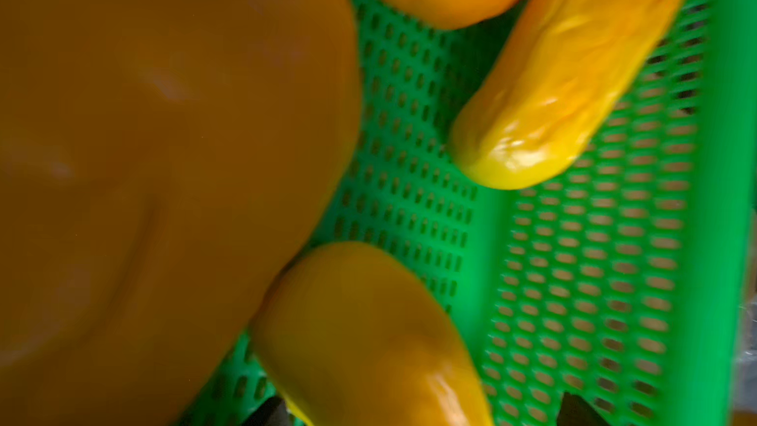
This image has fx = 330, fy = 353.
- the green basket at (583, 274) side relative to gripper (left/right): right
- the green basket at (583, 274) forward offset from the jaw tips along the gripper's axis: 6.0cm
